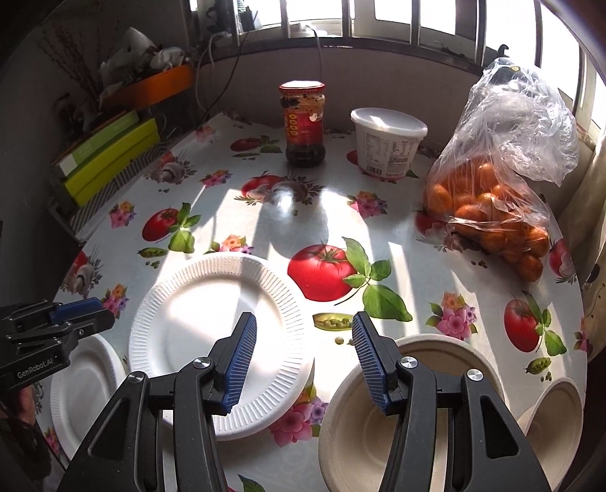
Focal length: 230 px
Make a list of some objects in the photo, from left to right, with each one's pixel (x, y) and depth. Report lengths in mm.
orange tray: [150, 91]; 363 mm
white paper plate: [179, 321]; 195 mm
glass jar with red lid: [302, 102]; 270 mm
beige paper bowl: [355, 438]; 119 mm
white plastic tub: [388, 140]; 272 mm
orange fruit: [439, 200]; 248 mm
orange fruit: [460, 200]; 238 mm
orange fruit: [471, 212]; 224 mm
orange fruit: [485, 201]; 214 mm
orange fruit: [486, 179]; 212 mm
orange fruit: [493, 242]; 214 mm

